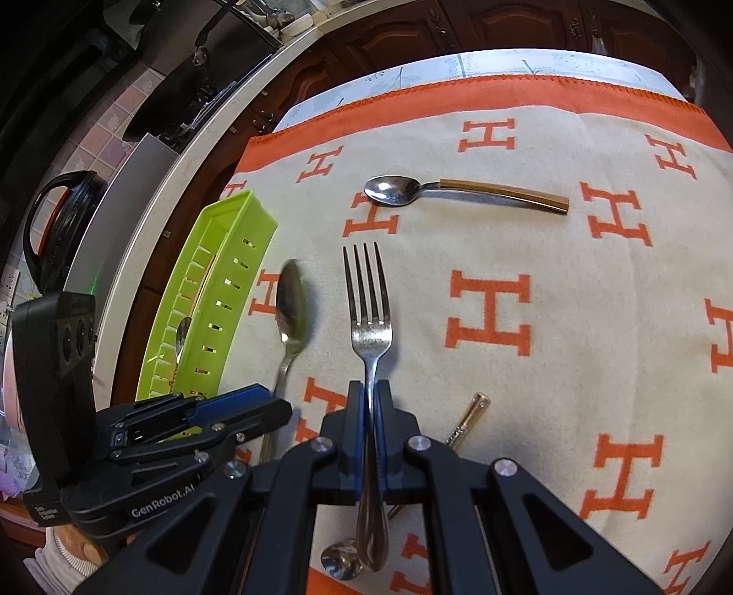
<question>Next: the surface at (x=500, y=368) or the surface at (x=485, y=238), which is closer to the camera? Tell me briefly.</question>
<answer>Pretty sure it's the surface at (x=500, y=368).</answer>
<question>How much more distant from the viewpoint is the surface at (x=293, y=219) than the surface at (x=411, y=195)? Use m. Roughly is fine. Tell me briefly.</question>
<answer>About 0.06 meters further away.</answer>
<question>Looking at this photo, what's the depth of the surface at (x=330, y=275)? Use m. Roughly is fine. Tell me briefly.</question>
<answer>The depth is 0.20 meters.</answer>
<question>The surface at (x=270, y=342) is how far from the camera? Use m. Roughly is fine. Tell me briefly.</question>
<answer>0.21 meters or so.</answer>
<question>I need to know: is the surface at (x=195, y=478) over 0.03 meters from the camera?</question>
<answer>Yes.</answer>
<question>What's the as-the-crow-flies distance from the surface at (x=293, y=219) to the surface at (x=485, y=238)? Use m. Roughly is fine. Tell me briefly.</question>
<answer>Approximately 0.18 meters.</answer>
